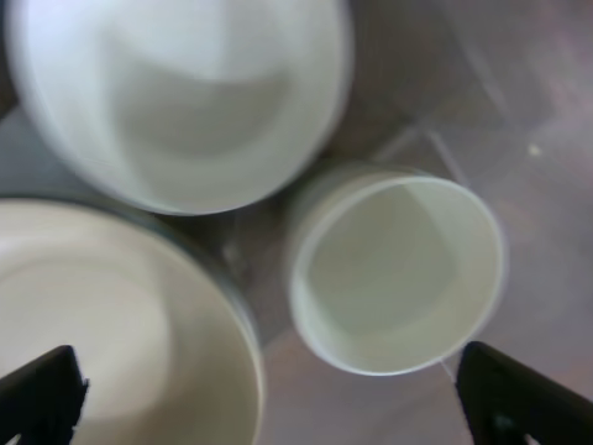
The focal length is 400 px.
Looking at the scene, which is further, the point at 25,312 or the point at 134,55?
the point at 25,312

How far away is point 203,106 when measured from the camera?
0.193 m

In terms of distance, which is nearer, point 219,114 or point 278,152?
point 278,152

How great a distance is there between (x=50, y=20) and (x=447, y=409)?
35.7 centimetres

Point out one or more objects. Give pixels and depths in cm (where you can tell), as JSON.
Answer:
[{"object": "plate", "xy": [40, 323], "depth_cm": 20.8}, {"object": "bowl", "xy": [180, 100], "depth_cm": 19.0}, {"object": "cup", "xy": [397, 272]}]

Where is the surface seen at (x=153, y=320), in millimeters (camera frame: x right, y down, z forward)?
(-80, 55, 220)

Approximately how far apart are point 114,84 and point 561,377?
0.388m

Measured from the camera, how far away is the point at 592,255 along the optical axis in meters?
0.300

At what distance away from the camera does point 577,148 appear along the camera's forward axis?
27.0cm

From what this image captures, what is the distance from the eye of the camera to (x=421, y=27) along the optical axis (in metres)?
0.226

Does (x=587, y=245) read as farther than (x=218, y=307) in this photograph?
Yes

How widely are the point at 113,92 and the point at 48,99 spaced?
31mm

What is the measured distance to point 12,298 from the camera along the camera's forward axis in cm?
20.1

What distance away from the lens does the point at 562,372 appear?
1.096 ft

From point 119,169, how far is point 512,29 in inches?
9.03

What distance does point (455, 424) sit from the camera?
328 millimetres

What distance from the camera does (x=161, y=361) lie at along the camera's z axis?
230 mm

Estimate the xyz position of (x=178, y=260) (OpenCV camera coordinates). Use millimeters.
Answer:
(-52, 17, 175)
